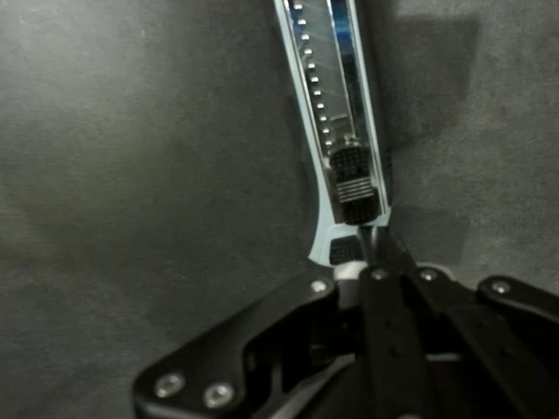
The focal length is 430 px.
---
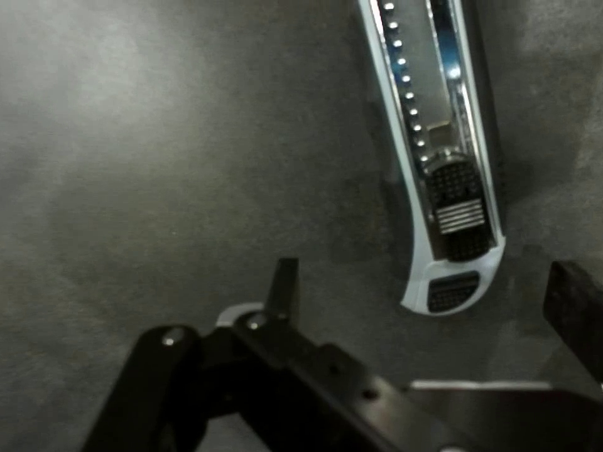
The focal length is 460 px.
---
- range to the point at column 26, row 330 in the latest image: 22.1 centimetres
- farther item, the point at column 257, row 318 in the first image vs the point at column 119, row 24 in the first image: the point at column 119, row 24 in the first image
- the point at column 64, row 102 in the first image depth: 18.6 centimetres
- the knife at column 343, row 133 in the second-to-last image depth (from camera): 16.2 centimetres
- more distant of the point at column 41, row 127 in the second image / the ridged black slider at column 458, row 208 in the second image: the point at column 41, row 127 in the second image
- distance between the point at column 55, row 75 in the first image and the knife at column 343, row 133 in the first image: 12.1 centimetres
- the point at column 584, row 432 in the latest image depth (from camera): 7.8 centimetres
